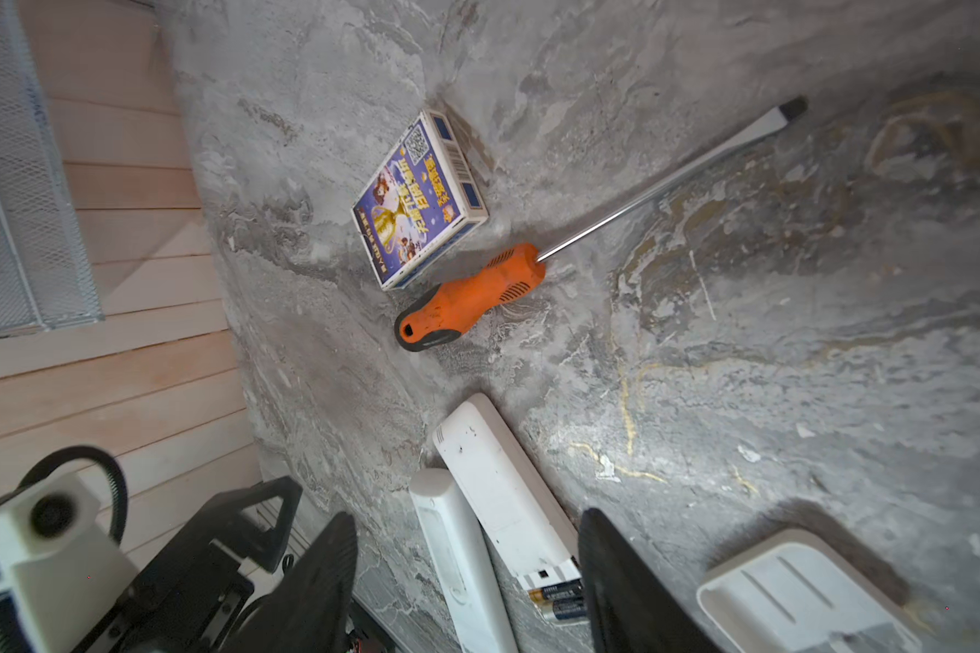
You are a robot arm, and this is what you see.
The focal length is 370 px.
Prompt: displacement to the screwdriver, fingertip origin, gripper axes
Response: left: 5 mm; up: 9 mm; forward: 114 mm

